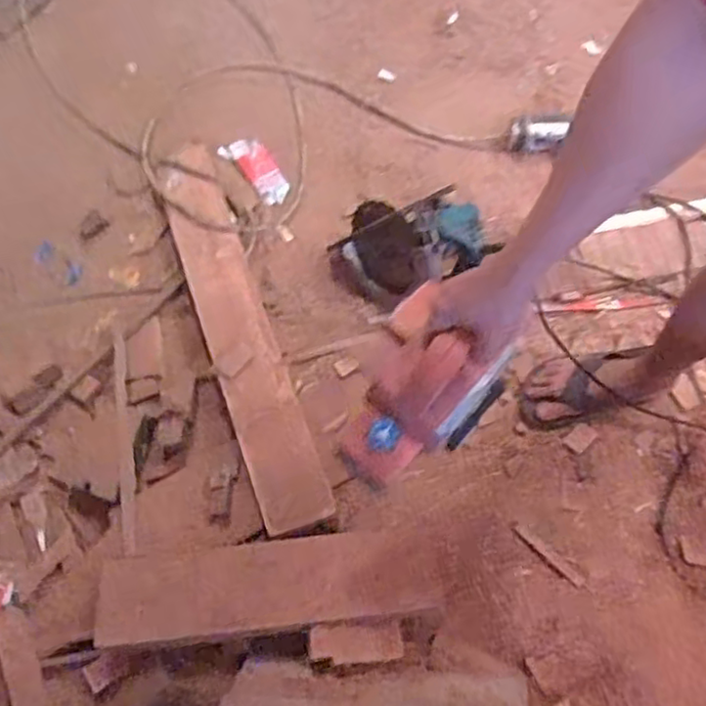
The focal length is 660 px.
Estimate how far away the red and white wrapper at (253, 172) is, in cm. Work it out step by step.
Edge pixels: (229, 143), (283, 201)
Real size ≈ 15.7 cm
Size in the image = √((283 − 229)² + (201 − 143)²) = 79 px
Distance from the camera = focal length × real size ÷ size in the image = 660 × 15.7 ÷ 79 = 131.2 cm
